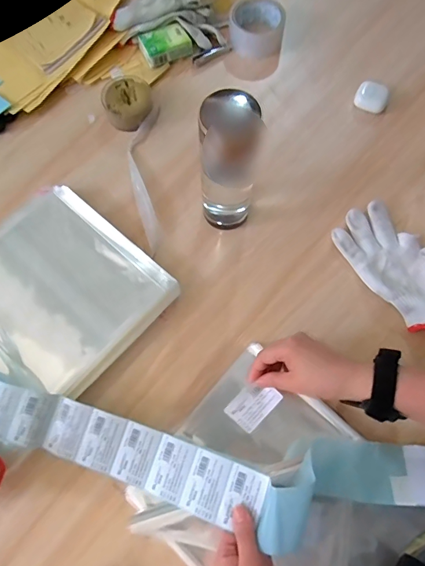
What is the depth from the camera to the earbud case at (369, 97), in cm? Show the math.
Opposite edges: (355, 92), (387, 102)
Actual span across the view ≈ 5.2 cm
Span in pixels = √((387 - 355)² + (102 - 92)²) = 34 px
Focal length ≈ 390 px
Depth = focal length · actual span / span in pixels = 390 · 5.2 / 34 = 59.6 cm
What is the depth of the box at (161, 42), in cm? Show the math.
Opposite edges: (142, 54), (189, 37)
Actual span across the view ≈ 8.2 cm
Span in pixels = √((189 - 142)² + (54 - 37)²) = 50 px
Depth = focal length · actual span / span in pixels = 390 · 8.2 / 50 = 64.0 cm
